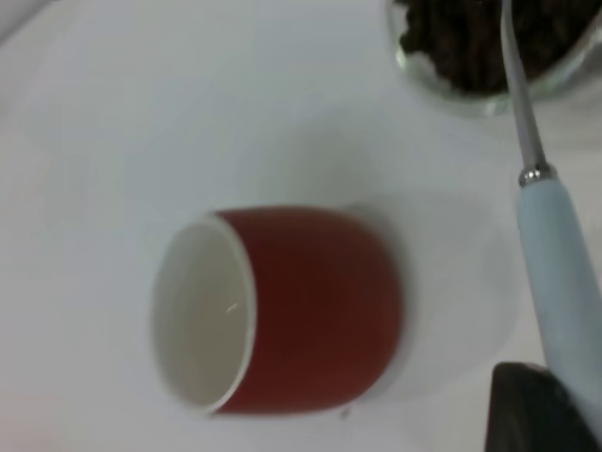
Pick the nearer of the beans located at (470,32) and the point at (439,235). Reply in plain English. Between the beans located at (470,32) and the point at (439,235), the one more in the foreground is the beans located at (470,32).
